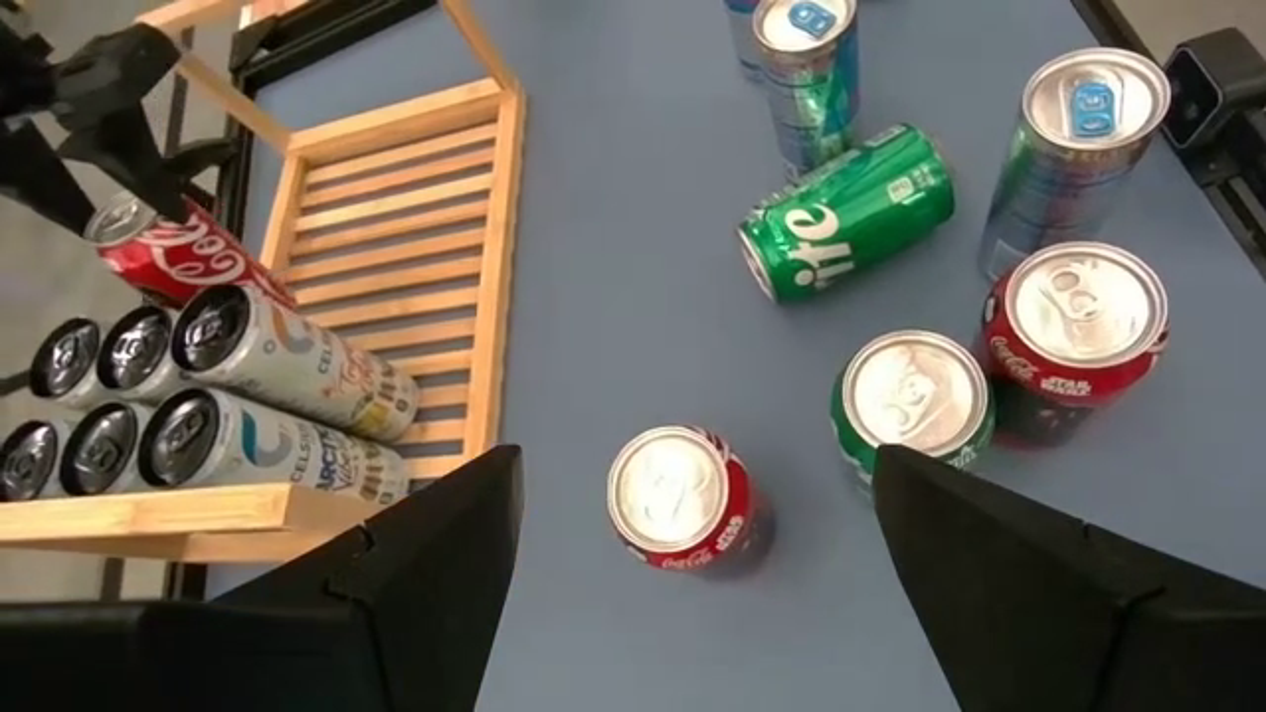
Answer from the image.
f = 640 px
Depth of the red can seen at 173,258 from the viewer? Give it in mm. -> 381 mm.
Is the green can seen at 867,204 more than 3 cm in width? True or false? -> True.
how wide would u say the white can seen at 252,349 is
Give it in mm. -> 54 mm.
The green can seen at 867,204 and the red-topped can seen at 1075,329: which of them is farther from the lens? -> The green can.
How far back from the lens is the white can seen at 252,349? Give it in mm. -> 348 mm.
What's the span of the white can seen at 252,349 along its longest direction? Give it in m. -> 0.155 m.
